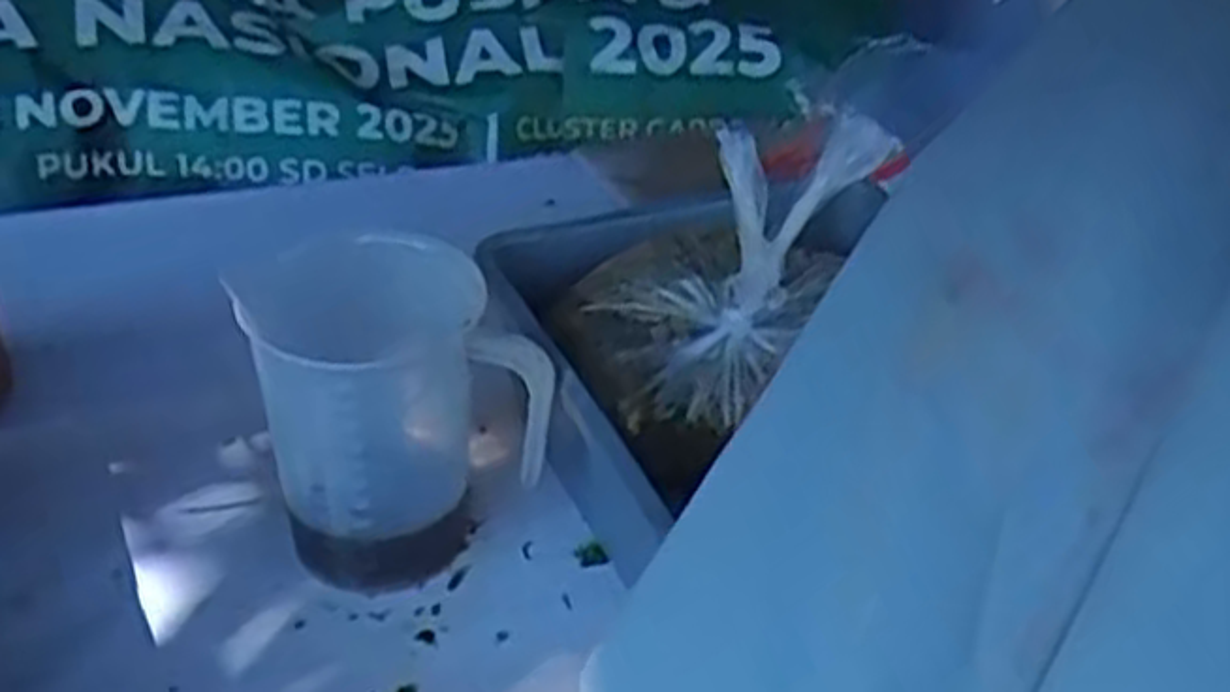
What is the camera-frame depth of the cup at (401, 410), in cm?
65.4
